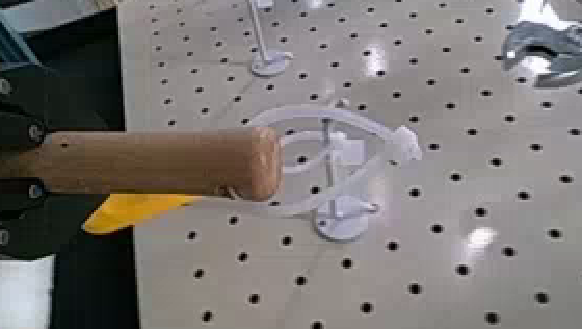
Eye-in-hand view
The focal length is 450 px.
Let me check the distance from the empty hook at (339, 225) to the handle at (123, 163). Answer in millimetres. About 188 millimetres.
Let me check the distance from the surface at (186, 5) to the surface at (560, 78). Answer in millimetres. About 396 millimetres.
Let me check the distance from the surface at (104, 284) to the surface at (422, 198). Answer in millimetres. About 221 millimetres.
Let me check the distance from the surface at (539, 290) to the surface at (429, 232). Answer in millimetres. About 64 millimetres.
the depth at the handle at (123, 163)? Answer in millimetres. The handle at (123, 163) sits about 109 millimetres away.
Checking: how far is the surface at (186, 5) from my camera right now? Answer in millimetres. Its depth is about 495 millimetres.
